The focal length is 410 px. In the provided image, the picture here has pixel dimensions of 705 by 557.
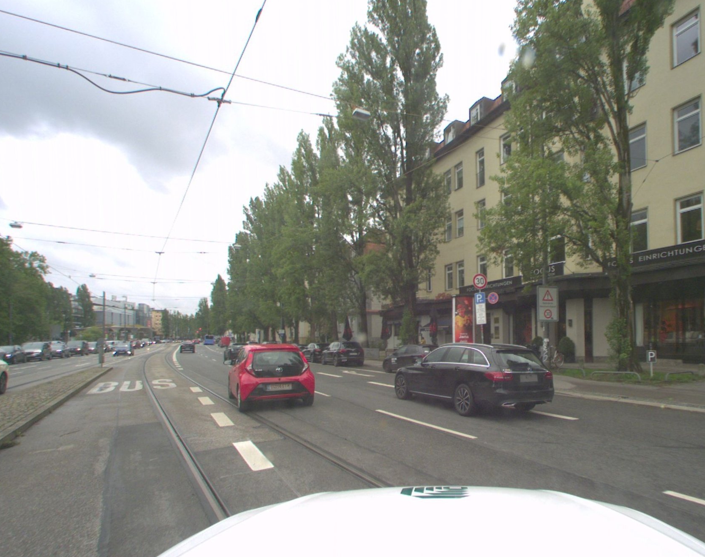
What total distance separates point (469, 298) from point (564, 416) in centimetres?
1647

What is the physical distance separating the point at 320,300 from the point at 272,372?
35.2 meters

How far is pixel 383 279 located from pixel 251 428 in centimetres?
2431

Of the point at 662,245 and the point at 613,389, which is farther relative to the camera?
the point at 662,245

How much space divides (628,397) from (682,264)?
33.4ft

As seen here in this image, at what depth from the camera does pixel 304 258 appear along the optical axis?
5137cm

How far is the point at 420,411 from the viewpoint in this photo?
825 cm

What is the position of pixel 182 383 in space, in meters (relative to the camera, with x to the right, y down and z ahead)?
(-6.01, 3.84, 15.98)

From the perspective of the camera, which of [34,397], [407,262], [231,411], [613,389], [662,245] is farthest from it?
[407,262]

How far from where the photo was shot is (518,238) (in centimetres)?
1376

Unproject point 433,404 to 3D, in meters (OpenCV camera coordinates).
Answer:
(1.91, 2.91, 9.18)

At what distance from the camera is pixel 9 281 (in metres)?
5.89

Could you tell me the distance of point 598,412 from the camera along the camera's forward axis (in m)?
7.67

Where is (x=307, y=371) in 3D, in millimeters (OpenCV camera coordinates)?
(-928, 2046, 9189)

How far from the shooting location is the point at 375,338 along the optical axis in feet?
181

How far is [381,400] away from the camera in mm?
10171

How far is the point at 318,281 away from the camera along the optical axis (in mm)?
46628

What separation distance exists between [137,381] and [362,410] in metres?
12.2

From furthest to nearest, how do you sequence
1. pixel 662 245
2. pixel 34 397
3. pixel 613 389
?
pixel 662 245 → pixel 34 397 → pixel 613 389

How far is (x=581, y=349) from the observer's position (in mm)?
20350

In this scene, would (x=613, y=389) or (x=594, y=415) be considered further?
(x=613, y=389)

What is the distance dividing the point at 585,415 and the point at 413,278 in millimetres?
20982

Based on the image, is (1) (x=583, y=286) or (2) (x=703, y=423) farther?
(1) (x=583, y=286)
